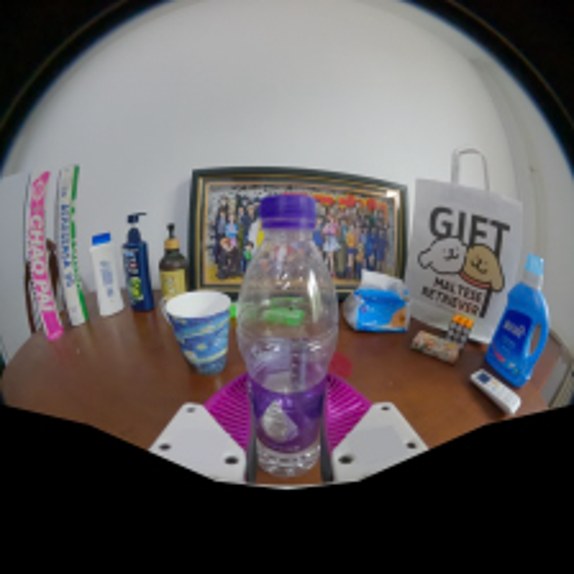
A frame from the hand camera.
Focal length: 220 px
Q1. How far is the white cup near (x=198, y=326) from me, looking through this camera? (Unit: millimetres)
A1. 254 millimetres

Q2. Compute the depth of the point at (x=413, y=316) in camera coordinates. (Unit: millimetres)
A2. 503 millimetres

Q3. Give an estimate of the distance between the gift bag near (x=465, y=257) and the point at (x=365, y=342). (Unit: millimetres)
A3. 301 millimetres

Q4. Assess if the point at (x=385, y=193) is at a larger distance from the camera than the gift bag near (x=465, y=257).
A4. yes

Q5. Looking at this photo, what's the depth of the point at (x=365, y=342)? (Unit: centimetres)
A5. 41.2 centimetres

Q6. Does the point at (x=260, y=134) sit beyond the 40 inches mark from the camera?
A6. no

